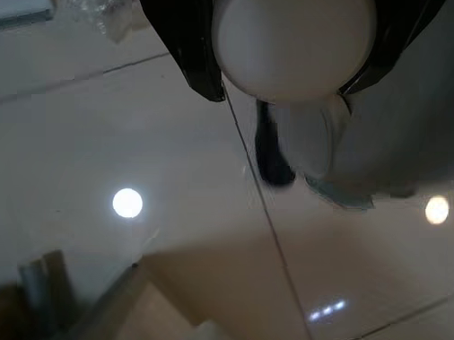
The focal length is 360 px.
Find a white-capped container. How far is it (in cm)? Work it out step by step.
Pixel: (293, 21)
Edge pixels: (213, 12), (375, 12)
Apparent span = 375 - 213 = 162 px
Real span ≈ 3.3 cm
Distance = focal length * real span / apparent span = 360 * 3.3 / 162 = 7.3 cm
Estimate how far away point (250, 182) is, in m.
0.608
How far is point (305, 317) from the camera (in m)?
0.613
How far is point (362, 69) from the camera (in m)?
0.087
